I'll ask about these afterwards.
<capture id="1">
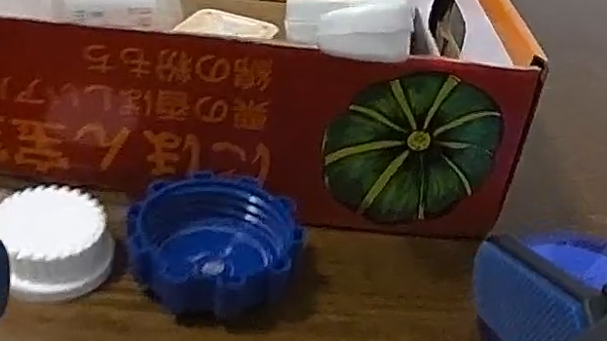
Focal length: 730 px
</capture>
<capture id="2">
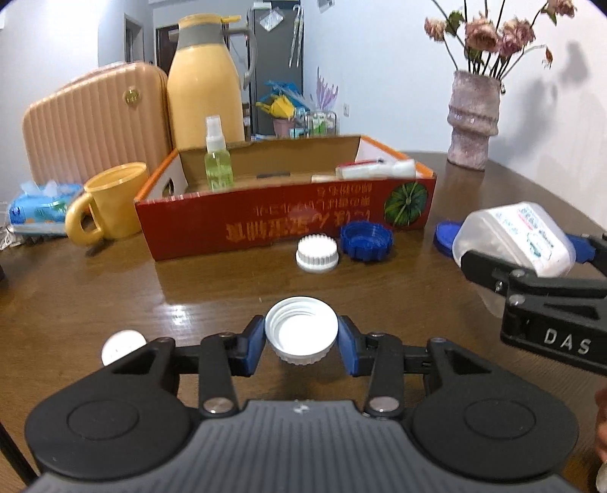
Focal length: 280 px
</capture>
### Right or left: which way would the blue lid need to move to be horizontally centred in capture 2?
Left

